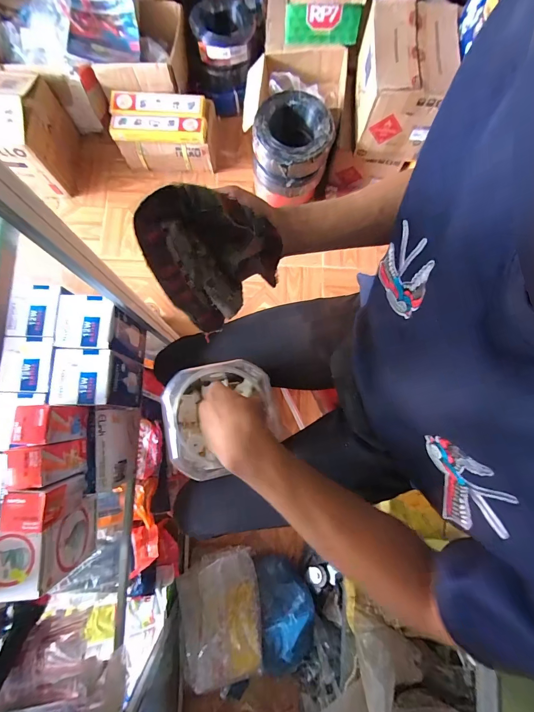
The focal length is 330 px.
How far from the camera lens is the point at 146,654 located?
30.12 inches

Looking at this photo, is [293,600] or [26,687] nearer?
[26,687]

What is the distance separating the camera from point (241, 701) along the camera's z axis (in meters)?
0.96

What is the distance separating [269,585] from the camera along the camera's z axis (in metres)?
0.95

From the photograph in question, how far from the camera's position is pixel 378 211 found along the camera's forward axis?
0.42m

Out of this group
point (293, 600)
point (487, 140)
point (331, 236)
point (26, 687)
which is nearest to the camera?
point (487, 140)

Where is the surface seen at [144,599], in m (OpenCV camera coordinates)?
(-0.297, 0.592, 0.803)

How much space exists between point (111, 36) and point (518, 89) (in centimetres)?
141.8

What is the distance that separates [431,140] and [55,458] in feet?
1.80

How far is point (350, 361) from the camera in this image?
509 mm

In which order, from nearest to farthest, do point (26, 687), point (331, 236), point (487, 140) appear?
point (487, 140) → point (331, 236) → point (26, 687)

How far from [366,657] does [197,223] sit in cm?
88.4

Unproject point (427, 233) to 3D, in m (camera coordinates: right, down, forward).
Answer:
(0.148, -0.113, 0.304)

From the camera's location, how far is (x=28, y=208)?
29.9cm

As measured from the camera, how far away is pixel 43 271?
52.8 centimetres

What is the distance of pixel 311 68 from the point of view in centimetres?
104.3

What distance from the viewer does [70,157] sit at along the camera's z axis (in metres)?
1.14

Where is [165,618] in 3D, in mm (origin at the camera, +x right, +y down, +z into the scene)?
(-237, 616, 774)

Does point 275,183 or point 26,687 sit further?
point 275,183

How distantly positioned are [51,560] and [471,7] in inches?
57.48

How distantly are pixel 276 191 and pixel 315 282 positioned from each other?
0.33 metres

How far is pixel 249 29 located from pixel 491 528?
5.137 ft

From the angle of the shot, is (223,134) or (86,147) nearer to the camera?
(86,147)
